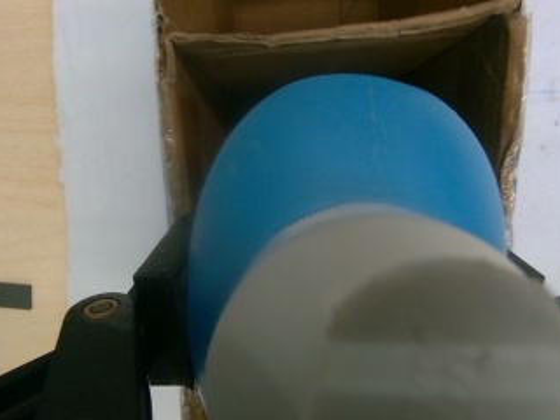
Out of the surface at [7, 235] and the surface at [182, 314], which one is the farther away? The surface at [7, 235]
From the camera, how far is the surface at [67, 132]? About 27.5 cm
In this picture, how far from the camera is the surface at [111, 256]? About 28.7 cm
